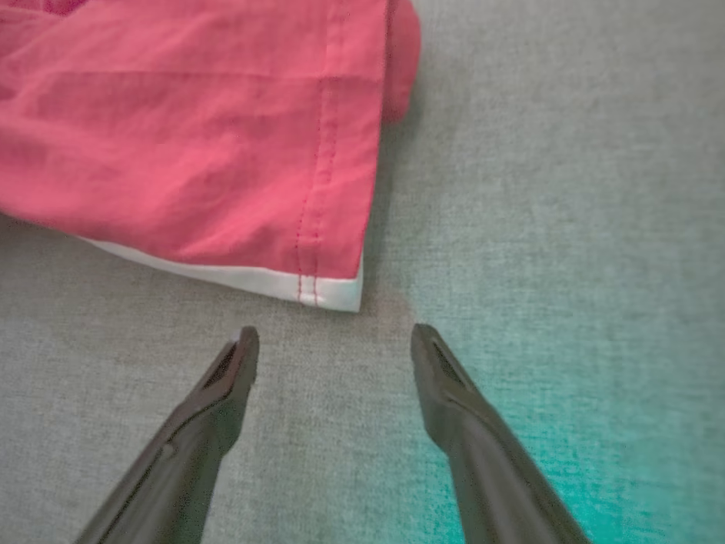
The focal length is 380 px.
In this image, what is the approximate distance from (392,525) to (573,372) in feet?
0.198

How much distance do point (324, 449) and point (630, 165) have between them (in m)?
0.121

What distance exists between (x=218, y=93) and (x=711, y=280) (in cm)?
14.6

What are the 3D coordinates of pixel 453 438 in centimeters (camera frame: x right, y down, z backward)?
(1.8, 3.4, -7.6)

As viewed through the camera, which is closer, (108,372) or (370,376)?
(370,376)

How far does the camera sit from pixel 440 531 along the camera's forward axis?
0.297 feet

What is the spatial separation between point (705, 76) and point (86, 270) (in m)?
0.235

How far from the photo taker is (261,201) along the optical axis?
11.4cm

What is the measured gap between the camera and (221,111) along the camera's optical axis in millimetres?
119

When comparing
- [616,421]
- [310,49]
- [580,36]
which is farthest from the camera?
[580,36]

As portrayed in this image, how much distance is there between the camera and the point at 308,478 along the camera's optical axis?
10.2cm

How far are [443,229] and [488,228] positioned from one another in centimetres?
1.3

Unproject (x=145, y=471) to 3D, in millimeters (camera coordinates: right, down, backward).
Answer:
(-38, 35, -60)

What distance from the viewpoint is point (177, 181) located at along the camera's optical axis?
0.113 metres

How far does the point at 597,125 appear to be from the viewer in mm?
127

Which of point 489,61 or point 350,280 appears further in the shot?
point 489,61

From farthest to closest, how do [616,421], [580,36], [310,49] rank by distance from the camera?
[580,36] > [310,49] > [616,421]

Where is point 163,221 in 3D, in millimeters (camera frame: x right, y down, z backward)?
(-60, -15, -110)

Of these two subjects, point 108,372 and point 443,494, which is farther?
point 108,372

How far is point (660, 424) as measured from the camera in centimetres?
8.9

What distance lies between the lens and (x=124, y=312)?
13.8cm

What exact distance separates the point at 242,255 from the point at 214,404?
48 mm

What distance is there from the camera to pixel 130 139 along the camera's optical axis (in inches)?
4.81
